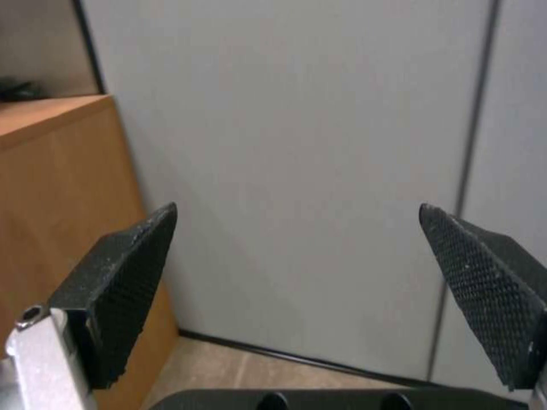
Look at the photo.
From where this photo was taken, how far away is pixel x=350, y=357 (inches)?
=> That's 23.5 in.
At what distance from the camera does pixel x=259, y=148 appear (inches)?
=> Pixel x=259, y=148 sits about 18.0 in away.
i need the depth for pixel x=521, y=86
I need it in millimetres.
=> Around 342 mm.
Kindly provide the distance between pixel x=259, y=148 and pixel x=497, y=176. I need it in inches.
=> Looks like 13.7 in.
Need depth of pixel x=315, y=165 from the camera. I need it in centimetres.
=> Looks like 44.6 cm.
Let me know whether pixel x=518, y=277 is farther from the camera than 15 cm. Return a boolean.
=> false
